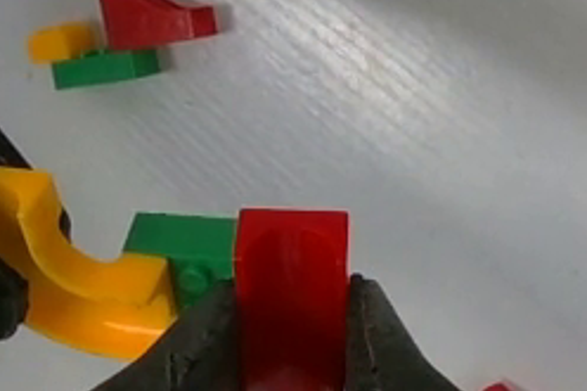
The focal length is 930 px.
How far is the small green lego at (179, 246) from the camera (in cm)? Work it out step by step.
Real span ~ 1.4 cm
Endpoints: (176, 299), (181, 216)
Span in the image = sqrt((181 - 176)**2 + (299 - 216)**2) = 83 px
Depth = focal length * real span / span in the image = 930 * 1.4 / 83 = 15.7 cm
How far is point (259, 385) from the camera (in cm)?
14.1
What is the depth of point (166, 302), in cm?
14.7
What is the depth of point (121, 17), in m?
0.295
